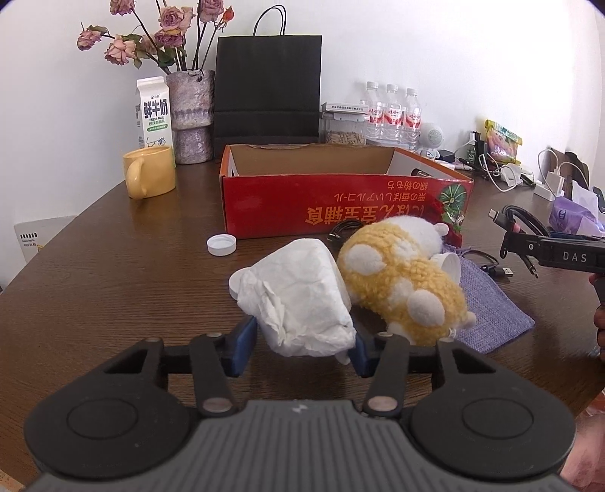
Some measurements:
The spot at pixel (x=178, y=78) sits 520 mm from the camera.
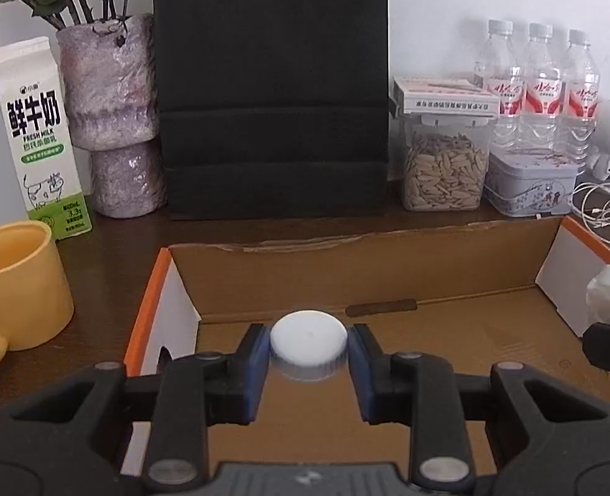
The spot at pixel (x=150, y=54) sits 470 mm from the camera.
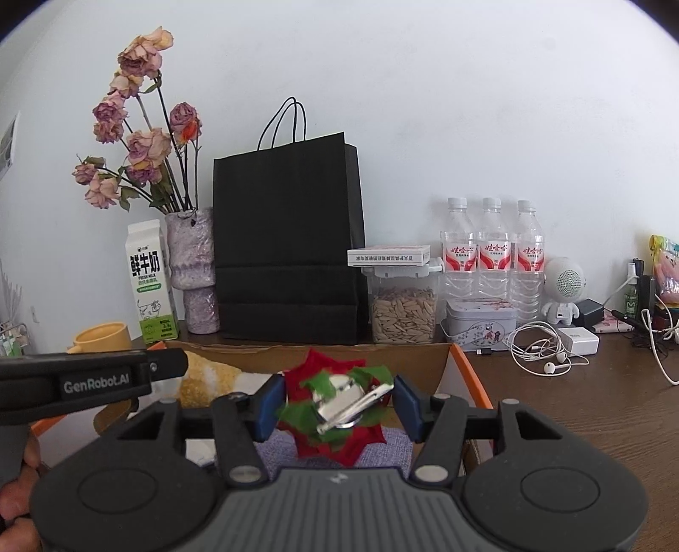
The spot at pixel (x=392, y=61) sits 453 mm from the camera.
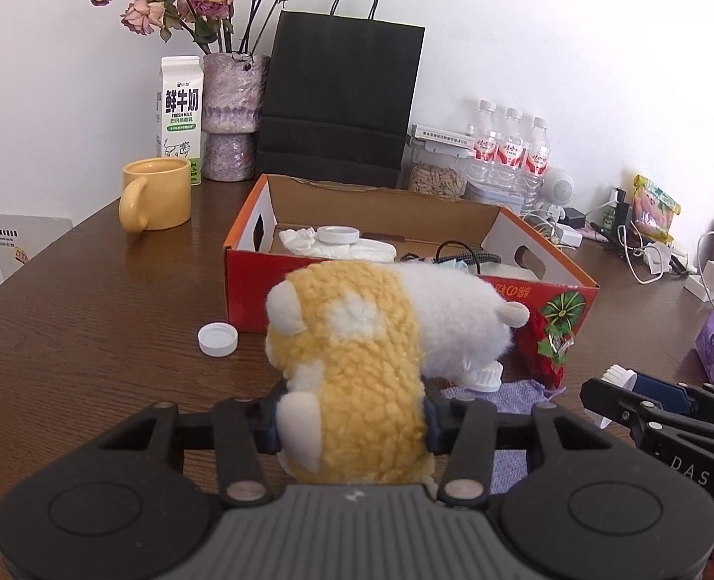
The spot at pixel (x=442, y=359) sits 152 mm from the camera.
